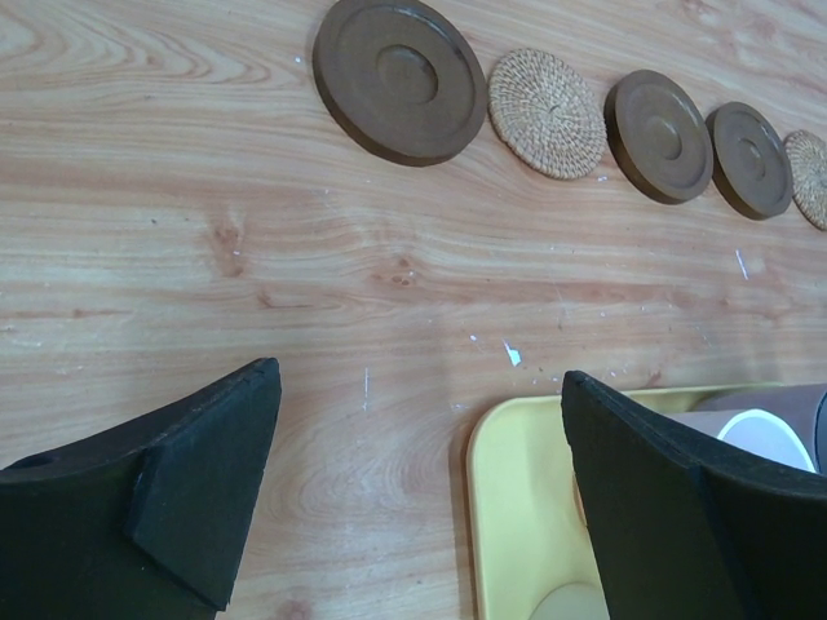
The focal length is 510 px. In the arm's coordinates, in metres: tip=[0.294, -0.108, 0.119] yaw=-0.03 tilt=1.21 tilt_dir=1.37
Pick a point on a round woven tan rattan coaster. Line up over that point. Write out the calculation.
Round woven tan rattan coaster: pixel (547, 116)
Going straight down, the gripper lands at: (326, 411)
Gap right in the picture: about 0.133 m
Gap up in the picture: about 0.209 m
Picture right, in the arm's axes = (cos(yaw), sin(yaw)) = (cos(-0.03), sin(-0.03)) = (1.000, -0.030)
Picture up, in the arm's axes = (-sin(yaw), cos(yaw)) = (0.030, 1.000)
Move = gap right * picture right + gap up * picture up = 0.133 * (1.000, -0.030) + 0.209 * (0.030, 1.000) = (0.139, 0.205) m
Target = tip + move = (0.294, -0.108) + (0.139, 0.205) = (0.433, 0.097) m
Distance to move = sqrt(0.139^2 + 0.205^2) = 0.248 m
Lined up before the move (within 0.02 m)? 0.248 >= 0.02, so no
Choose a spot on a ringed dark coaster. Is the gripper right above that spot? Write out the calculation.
Ringed dark coaster: pixel (401, 80)
Going straight down, the gripper lands at: (326, 411)
Gap right in the picture: about 0.024 m
Gap up in the picture: about 0.195 m
Picture right, in the arm's axes = (cos(yaw), sin(yaw)) = (cos(-0.03), sin(-0.03)) = (1.000, -0.030)
Picture up, in the arm's axes = (-sin(yaw), cos(yaw)) = (0.030, 1.000)
Move = gap right * picture right + gap up * picture up = 0.024 * (1.000, -0.030) + 0.195 * (0.030, 1.000) = (0.030, 0.194) m
Target = tip + move = (0.294, -0.108) + (0.030, 0.194) = (0.324, 0.086) m
Distance to move = sqrt(0.030^2 + 0.194^2) = 0.196 m
Lined up (within 0.02 m)? 0.196 >= 0.02, so no
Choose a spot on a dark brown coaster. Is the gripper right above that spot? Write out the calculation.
Dark brown coaster: pixel (753, 173)
Going straight down, the gripper lands at: (326, 411)
Gap right in the picture: about 0.361 m
Gap up in the picture: about 0.232 m
Picture right, in the arm's axes = (cos(yaw), sin(yaw)) = (cos(-0.03), sin(-0.03)) = (1.000, -0.030)
Picture up, in the arm's axes = (-sin(yaw), cos(yaw)) = (0.030, 1.000)
Move = gap right * picture right + gap up * picture up = 0.361 * (1.000, -0.030) + 0.232 * (0.030, 1.000) = (0.368, 0.221) m
Target = tip + move = (0.294, -0.108) + (0.368, 0.221) = (0.662, 0.113) m
Distance to move = sqrt(0.368^2 + 0.221^2) = 0.429 m
Lined up (within 0.02 m)? 0.429 >= 0.02, so no
